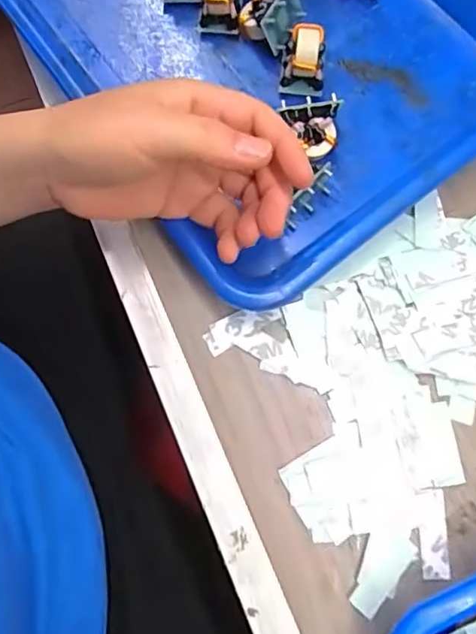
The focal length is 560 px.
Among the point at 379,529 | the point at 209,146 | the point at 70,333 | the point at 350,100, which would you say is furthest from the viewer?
the point at 70,333

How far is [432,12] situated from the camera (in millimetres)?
338

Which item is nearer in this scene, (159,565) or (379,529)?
(379,529)

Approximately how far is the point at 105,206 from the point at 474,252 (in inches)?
7.96

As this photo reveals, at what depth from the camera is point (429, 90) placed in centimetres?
32.8

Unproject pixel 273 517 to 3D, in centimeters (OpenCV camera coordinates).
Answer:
(1.7, 9.4, 29.7)

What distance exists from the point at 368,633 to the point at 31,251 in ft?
1.05

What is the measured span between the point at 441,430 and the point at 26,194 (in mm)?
239

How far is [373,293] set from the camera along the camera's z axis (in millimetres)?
307

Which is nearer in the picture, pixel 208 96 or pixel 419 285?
pixel 208 96

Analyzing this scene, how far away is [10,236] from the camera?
420 millimetres

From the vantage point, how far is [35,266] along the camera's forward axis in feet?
1.38

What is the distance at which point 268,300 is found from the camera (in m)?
0.29

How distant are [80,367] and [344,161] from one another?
260 millimetres

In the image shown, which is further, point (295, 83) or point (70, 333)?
point (70, 333)

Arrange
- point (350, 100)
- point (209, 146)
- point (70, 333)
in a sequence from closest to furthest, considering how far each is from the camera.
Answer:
point (209, 146), point (350, 100), point (70, 333)

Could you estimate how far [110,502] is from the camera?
47.3cm

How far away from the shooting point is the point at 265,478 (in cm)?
30.1

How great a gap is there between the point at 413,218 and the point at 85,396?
0.29 metres

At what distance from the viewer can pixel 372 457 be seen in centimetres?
29.8

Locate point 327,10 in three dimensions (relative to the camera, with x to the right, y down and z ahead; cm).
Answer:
(5.9, -20.3, 33.8)

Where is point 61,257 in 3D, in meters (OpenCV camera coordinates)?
(-0.134, -0.048, 0.422)

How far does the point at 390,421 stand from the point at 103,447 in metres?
0.26
